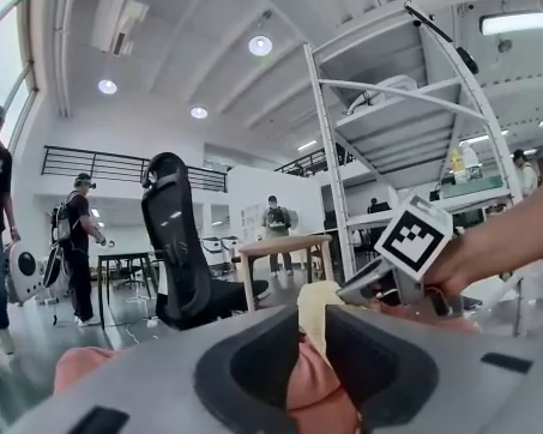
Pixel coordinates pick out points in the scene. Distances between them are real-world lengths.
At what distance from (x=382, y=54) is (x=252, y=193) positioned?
5.33 metres

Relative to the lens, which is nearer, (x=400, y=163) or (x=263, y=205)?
(x=400, y=163)

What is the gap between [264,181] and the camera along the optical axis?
5.56 meters

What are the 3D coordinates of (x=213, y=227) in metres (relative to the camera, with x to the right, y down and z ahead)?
(-2.247, 0.396, 7.100)

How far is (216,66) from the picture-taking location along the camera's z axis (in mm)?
4660

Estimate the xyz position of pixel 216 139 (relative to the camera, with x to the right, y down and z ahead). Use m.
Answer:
(-2.346, -3.151, 7.185)

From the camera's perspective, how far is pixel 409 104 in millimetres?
518

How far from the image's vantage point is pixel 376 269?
0.22 m

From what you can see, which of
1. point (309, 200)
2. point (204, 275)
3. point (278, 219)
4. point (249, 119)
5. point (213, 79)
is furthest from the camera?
point (249, 119)

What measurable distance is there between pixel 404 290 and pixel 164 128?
7.49 meters

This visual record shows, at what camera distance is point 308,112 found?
651.0 centimetres

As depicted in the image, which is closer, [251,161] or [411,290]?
[411,290]

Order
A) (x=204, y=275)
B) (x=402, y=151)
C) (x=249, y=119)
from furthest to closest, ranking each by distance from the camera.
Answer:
(x=249, y=119) → (x=402, y=151) → (x=204, y=275)

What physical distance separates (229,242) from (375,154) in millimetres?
5664

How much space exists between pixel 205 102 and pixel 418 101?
25.180ft

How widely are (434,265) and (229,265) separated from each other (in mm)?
5959

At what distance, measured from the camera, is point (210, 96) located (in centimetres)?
596.7

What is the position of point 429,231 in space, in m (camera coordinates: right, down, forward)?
(0.163, 0.017, 0.144)

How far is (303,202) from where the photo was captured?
4.63 m

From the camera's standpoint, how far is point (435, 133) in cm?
69.4

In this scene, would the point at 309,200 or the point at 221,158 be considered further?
the point at 221,158

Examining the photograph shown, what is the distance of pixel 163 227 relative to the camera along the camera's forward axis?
876 mm

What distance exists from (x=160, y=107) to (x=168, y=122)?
2.119ft
